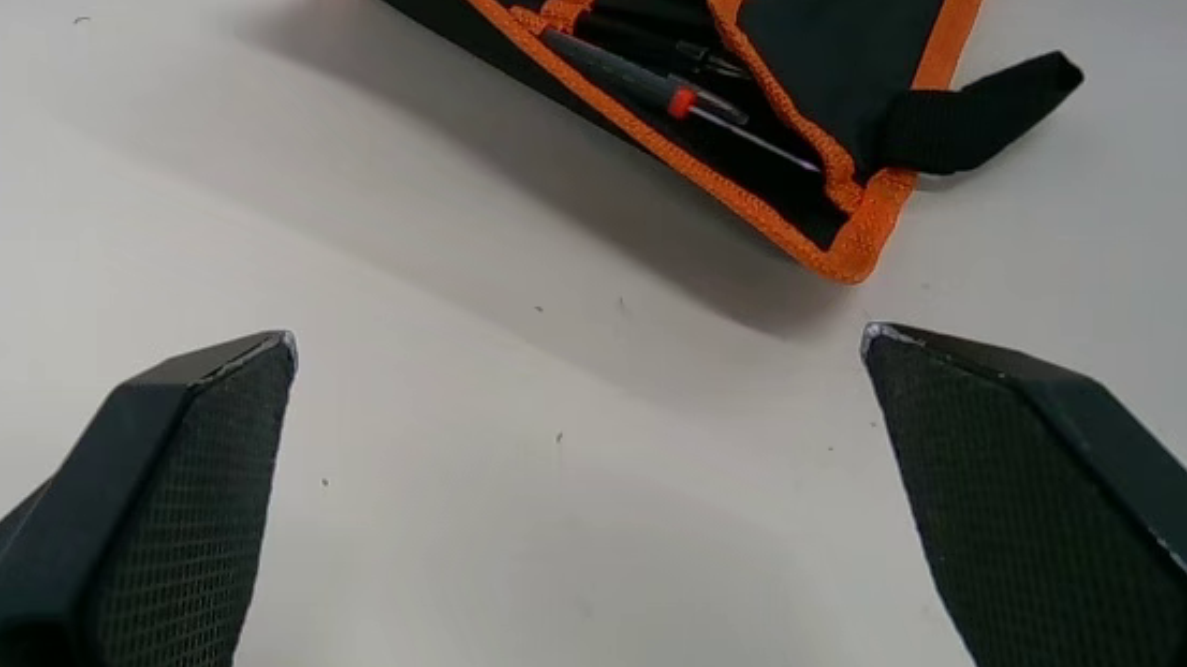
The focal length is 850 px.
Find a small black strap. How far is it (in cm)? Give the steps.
Pixel: (941, 134)
Opposite edges: (971, 85), (991, 157)
Size in the image = √((991 − 971)² + (157 − 85)²) = 75 px
True size ≈ 1.8 cm
Depth = focal length × true size ÷ size in the image = 850 × 1.8 ÷ 75 = 20.4 cm
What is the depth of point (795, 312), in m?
0.188
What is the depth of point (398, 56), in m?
0.244
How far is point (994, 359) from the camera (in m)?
0.083
